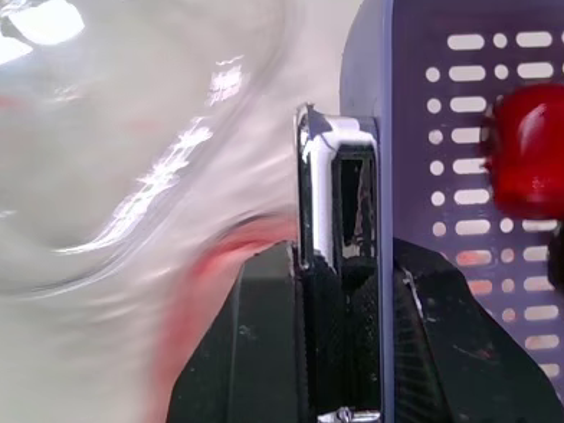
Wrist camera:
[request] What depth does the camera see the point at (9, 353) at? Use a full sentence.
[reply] Looking through the camera, the point at (9, 353) is about 8.7 in away.
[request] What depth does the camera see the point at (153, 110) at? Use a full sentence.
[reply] Looking through the camera, the point at (153, 110) is about 9.6 in away.
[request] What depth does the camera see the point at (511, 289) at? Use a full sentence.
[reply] Looking through the camera, the point at (511, 289) is about 5.2 in away.
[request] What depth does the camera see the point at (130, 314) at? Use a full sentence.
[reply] Looking through the camera, the point at (130, 314) is about 9.0 in away.
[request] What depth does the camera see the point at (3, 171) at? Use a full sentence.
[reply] Looking through the camera, the point at (3, 171) is about 9.1 in away.
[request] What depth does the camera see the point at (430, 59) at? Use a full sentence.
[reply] Looking through the camera, the point at (430, 59) is about 5.1 in away.
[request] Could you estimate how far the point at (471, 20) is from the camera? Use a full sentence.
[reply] The point at (471, 20) lies at roughly 5.1 in from the camera.
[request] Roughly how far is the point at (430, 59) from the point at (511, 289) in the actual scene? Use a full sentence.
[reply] The point at (430, 59) and the point at (511, 289) are 2.3 in apart.
